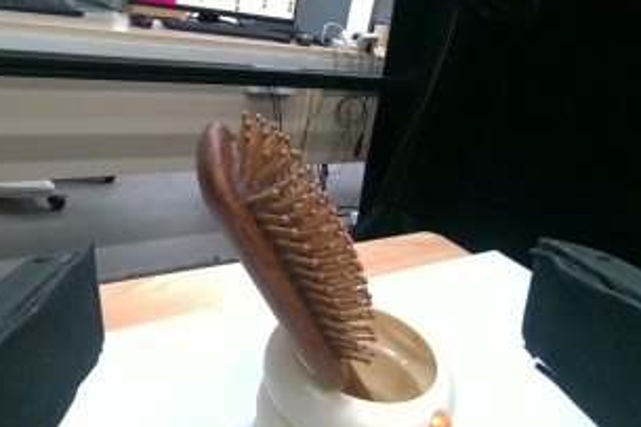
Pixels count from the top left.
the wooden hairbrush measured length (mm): 118
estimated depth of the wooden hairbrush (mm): 166
